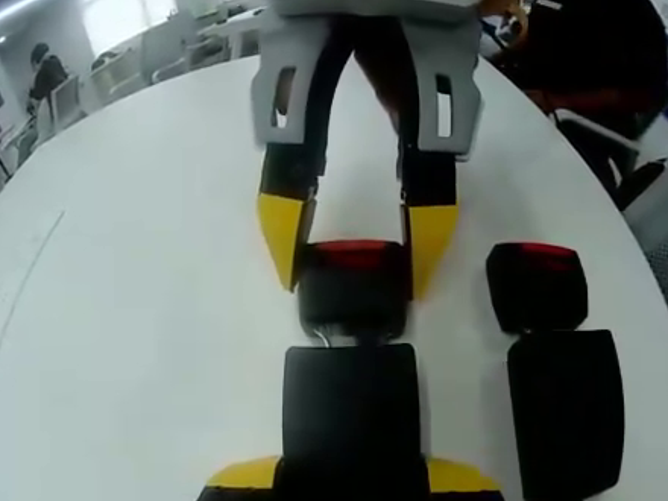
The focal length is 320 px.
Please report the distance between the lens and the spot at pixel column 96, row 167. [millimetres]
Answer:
321 millimetres.
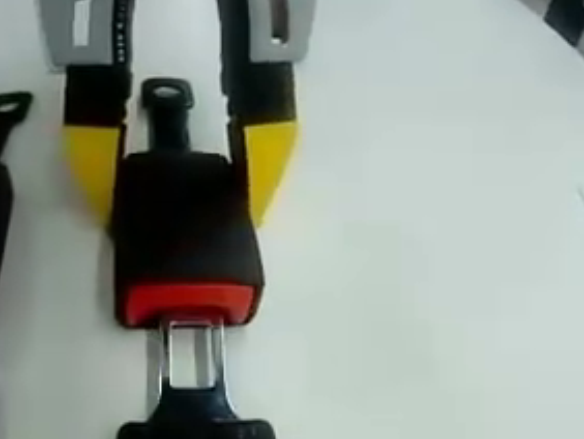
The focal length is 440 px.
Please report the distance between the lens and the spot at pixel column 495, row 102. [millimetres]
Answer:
388 millimetres.
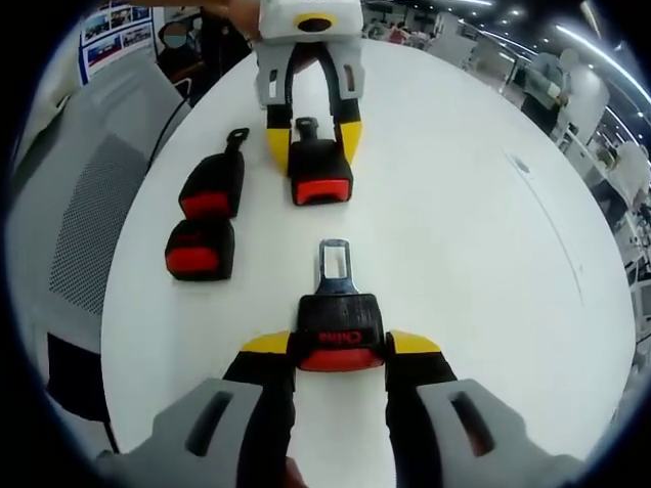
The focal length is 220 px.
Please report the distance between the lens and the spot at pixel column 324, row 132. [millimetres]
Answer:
251 millimetres.
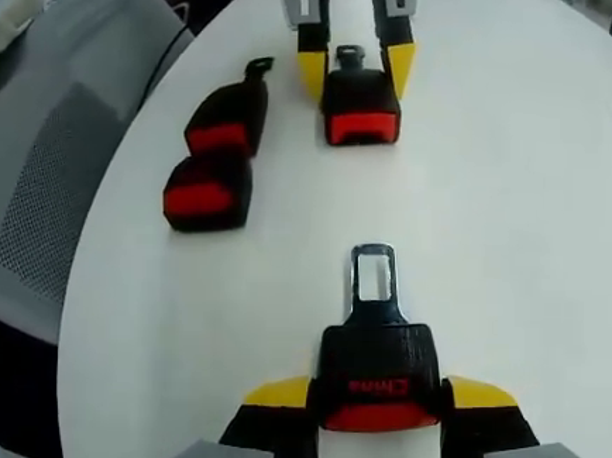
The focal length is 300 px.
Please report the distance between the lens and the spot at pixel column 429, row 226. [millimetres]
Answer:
165 millimetres.
